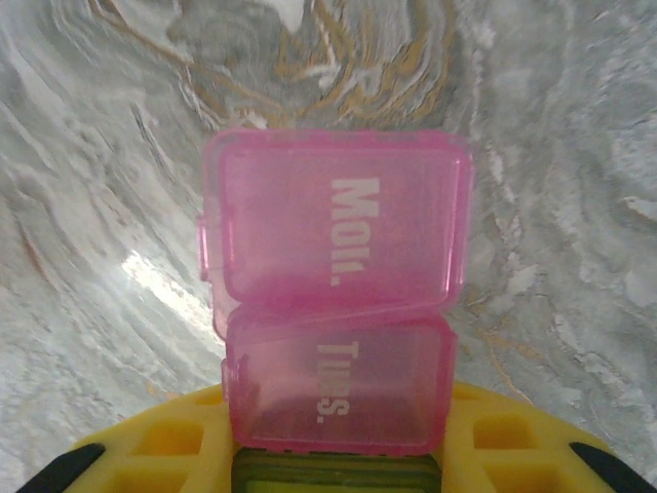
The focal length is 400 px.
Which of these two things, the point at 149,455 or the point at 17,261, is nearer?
the point at 149,455

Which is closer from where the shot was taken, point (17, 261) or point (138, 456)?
point (138, 456)

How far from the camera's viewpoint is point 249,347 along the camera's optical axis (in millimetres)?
69

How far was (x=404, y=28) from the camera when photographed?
10.6 centimetres

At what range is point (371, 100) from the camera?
109mm

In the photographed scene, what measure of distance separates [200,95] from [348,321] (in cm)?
8.4

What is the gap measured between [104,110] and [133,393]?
9.0cm

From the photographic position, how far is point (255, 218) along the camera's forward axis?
6.3cm

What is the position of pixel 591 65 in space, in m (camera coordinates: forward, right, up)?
(0.101, 0.067, 0.046)

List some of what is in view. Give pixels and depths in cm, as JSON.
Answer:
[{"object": "pill box", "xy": [338, 309], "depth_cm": 6.9}]

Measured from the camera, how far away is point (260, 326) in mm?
68

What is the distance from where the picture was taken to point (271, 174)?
2.41 inches

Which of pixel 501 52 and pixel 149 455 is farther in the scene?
pixel 501 52

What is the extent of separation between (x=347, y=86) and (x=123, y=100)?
0.219 feet

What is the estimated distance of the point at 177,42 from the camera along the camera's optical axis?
0.375 feet

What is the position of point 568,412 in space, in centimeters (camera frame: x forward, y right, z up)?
(11.3, 6.8, -4.7)

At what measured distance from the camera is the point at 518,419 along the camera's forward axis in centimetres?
7.1
